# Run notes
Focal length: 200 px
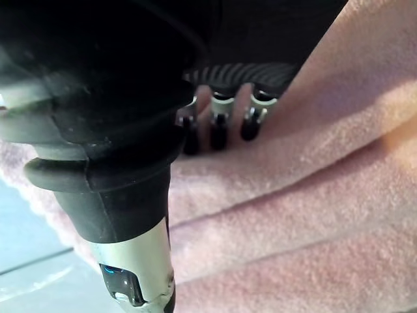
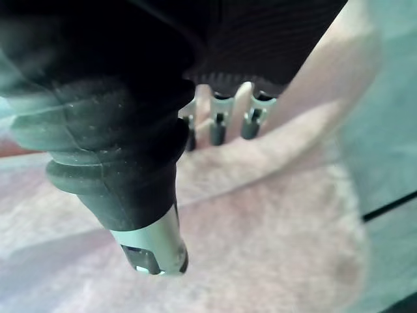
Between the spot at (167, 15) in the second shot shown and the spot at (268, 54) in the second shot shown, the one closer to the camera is the spot at (167, 15) in the second shot shown.
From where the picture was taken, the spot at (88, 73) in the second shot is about 4.1 cm away.
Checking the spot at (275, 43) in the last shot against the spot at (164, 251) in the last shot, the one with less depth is the spot at (275, 43) in the last shot.
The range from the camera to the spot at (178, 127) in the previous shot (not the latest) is 7.0 cm.
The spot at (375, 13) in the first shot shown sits 12.7 cm from the camera.
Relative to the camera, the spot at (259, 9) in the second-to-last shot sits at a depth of 5.0 cm.
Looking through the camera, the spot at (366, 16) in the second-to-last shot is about 12.8 cm away.
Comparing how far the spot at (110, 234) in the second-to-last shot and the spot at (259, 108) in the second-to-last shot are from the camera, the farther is the spot at (259, 108) in the second-to-last shot.
